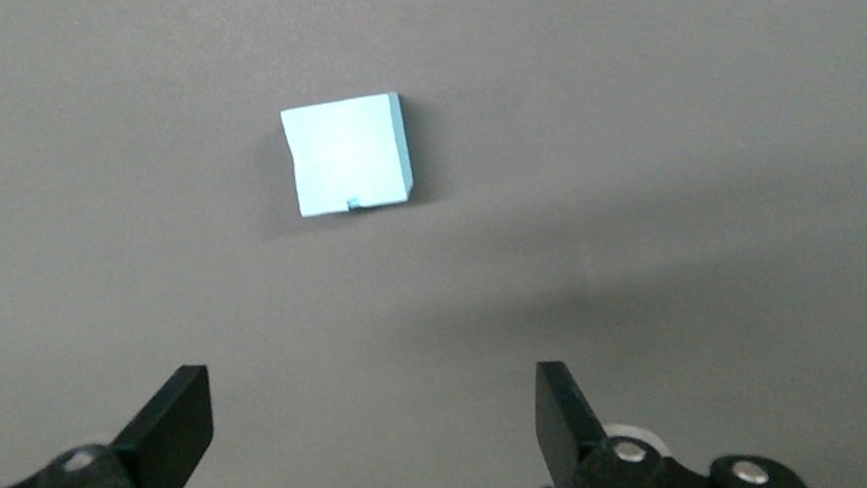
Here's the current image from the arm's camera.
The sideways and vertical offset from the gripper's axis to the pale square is 2.4 centimeters left and 6.9 centimeters up.
